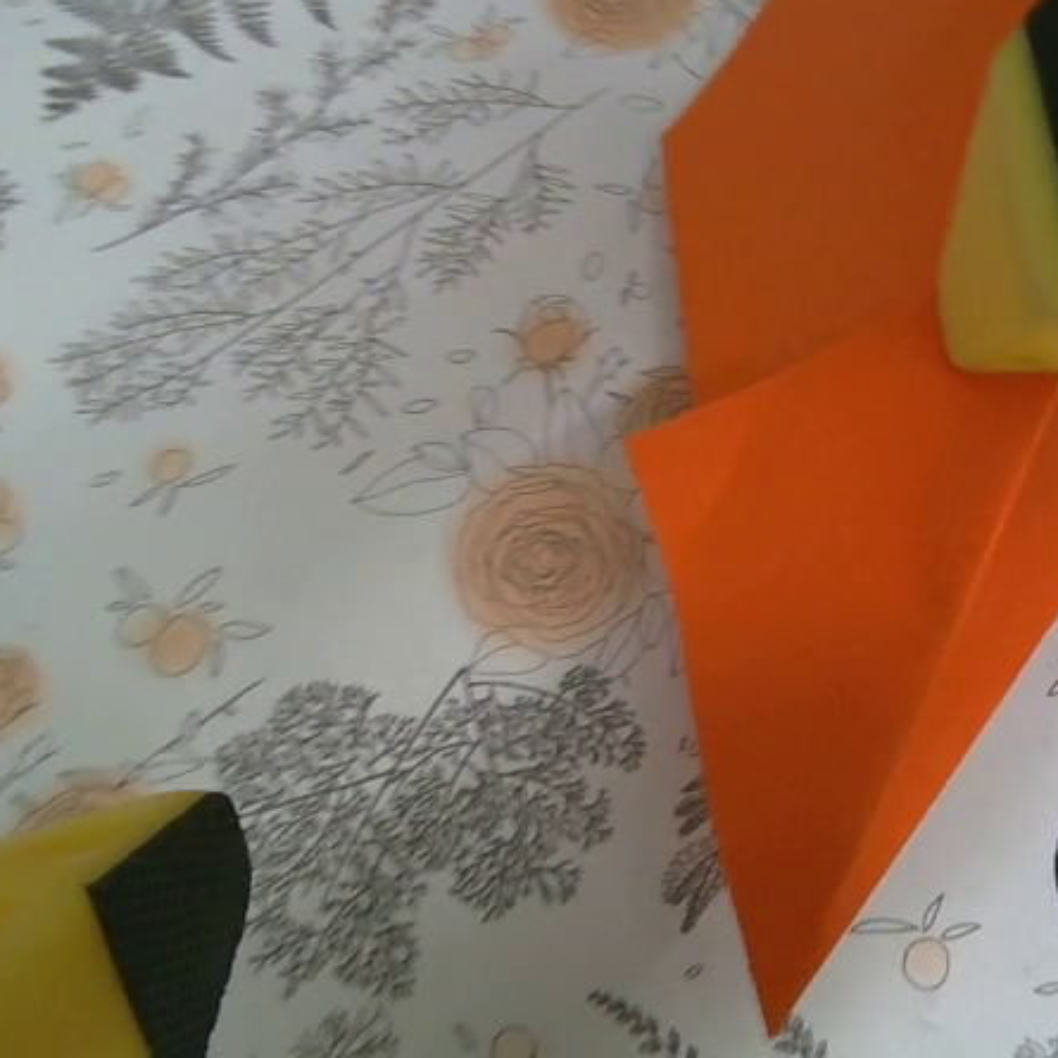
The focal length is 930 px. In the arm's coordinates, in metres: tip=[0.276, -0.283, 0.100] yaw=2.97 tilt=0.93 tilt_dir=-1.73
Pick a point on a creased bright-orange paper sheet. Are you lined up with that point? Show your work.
Creased bright-orange paper sheet: pixel (878, 517)
Going straight down, the gripper lands at: (655, 887)
Gap right in the picture ≈ 0.032 m
Gap up in the picture ≈ 0.043 m
Picture right, in the arm's axes = (cos(yaw), sin(yaw)) = (cos(2.97), sin(2.97)) = (-0.985, 0.171)
Picture up, in the arm's axes = (-sin(yaw), cos(yaw)) = (-0.171, -0.985)
Move = gap right × picture right + gap up × picture up = 0.032 × (-0.985, 0.171) + 0.043 × (-0.171, -0.985) = (-0.039, -0.037) m
New position = tip + move = (0.276, -0.283) + (-0.039, -0.037) = (0.237, -0.320) m
Distance to move = √((-0.039)² + (-0.037)²) = 0.054 m
Lined up (within 0.02 m)? 0.054 ≥ 0.02, so no
